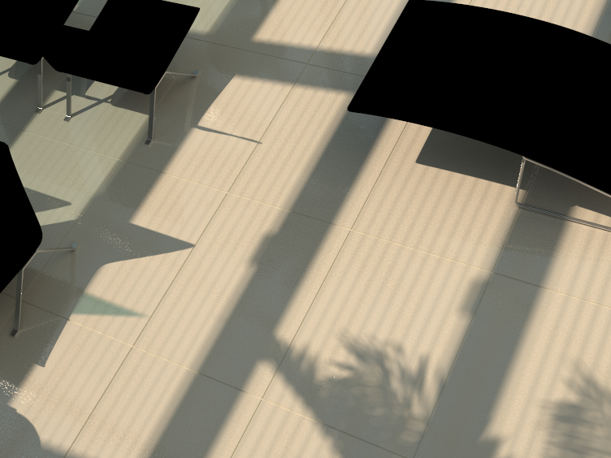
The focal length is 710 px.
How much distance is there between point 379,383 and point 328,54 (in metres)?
2.42

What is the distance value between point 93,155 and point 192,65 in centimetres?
96

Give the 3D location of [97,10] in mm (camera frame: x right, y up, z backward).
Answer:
(-1572, 1625, -5613)

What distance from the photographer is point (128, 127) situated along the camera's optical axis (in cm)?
485

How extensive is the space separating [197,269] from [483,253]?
5.23ft

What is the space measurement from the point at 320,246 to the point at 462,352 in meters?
1.01

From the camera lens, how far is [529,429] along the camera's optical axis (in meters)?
3.30

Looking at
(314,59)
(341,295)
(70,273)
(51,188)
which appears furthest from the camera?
(314,59)

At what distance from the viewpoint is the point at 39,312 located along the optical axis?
13.3ft

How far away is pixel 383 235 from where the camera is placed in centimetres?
407

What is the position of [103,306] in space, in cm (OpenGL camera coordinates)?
(-117, -44, -403)

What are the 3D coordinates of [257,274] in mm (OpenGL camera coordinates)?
(-274, -260, -4021)

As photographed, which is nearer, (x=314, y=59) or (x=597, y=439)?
(x=597, y=439)

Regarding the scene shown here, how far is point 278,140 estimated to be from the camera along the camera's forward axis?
15.1 feet

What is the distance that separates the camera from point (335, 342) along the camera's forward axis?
3.70 metres

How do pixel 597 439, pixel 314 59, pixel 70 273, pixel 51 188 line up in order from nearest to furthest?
pixel 597 439 < pixel 70 273 < pixel 51 188 < pixel 314 59

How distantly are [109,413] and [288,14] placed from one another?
3.10 metres

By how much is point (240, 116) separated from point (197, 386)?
1.91 metres

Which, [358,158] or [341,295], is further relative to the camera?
[358,158]

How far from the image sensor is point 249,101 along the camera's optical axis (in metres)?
4.83

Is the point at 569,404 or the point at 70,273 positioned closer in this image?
the point at 569,404

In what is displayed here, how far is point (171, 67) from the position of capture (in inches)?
202

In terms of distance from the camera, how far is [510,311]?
368 centimetres
